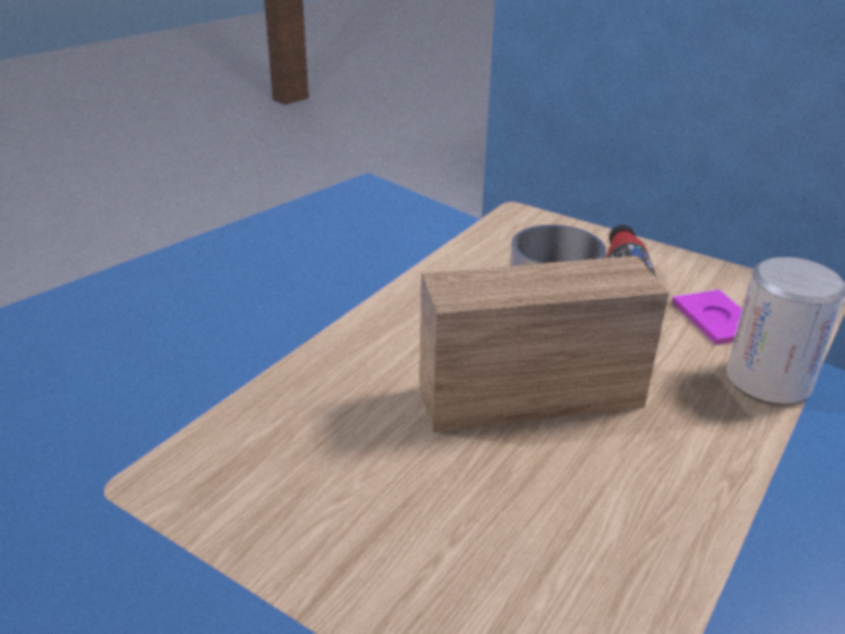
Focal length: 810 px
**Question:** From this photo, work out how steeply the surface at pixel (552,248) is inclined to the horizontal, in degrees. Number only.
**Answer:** 90

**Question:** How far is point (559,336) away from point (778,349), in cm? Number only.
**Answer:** 19.3

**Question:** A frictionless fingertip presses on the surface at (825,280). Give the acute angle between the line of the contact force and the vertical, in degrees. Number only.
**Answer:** 0

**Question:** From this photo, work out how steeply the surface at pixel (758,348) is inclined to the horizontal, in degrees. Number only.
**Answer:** 90

